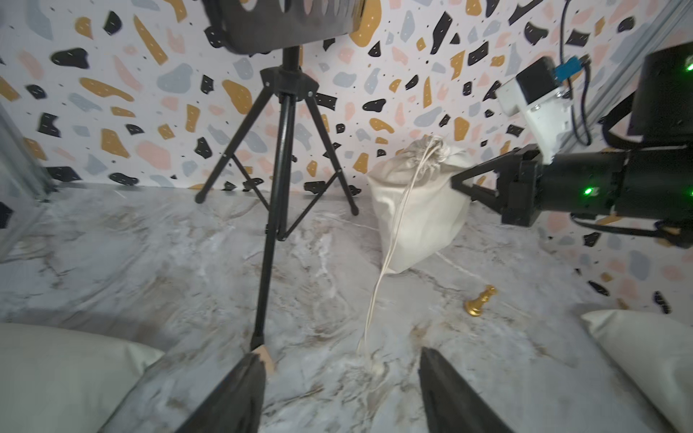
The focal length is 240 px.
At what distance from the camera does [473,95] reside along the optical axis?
1.765ft

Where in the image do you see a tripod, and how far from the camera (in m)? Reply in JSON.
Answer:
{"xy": [281, 168], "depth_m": 0.279}

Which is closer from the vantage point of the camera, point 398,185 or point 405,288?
point 398,185

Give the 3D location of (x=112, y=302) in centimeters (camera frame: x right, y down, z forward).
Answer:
(-32.0, 10.1, 33.7)

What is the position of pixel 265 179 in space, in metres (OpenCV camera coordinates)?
(-0.177, -0.097, 0.558)

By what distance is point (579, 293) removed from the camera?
55.1 cm

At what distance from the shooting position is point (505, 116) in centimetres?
58.9

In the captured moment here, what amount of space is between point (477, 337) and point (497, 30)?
537 mm

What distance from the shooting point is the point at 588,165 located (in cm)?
22.5

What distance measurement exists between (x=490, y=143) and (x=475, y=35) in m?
0.26

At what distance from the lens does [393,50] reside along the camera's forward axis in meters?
0.45

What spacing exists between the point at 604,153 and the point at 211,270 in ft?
1.67

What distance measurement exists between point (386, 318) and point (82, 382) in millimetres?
380

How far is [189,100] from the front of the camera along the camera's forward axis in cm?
41.3

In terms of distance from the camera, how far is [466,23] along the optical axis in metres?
0.44

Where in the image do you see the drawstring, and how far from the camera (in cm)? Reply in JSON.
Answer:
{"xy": [393, 243], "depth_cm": 39.7}

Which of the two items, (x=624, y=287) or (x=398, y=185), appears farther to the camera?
(x=624, y=287)

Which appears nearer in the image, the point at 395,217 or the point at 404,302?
the point at 395,217

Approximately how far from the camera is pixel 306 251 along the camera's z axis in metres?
0.47
